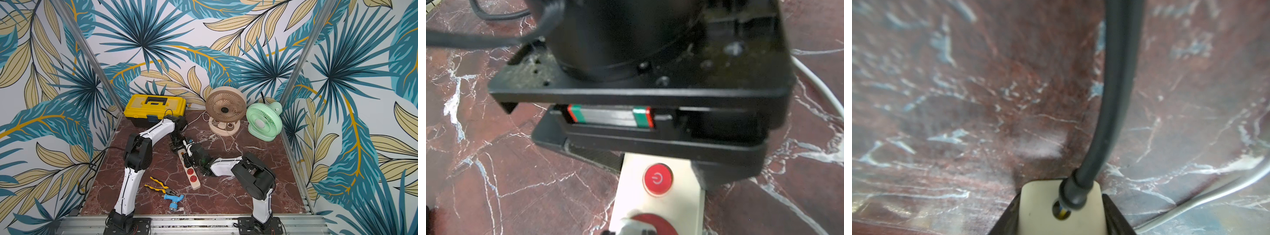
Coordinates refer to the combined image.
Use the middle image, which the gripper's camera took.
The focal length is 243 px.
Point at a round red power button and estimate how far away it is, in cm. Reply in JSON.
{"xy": [657, 178], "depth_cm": 13.3}
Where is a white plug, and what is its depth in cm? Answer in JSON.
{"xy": [627, 230], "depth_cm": 10.0}
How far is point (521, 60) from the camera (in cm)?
10.2
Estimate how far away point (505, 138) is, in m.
0.221
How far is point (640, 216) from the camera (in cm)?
12.6
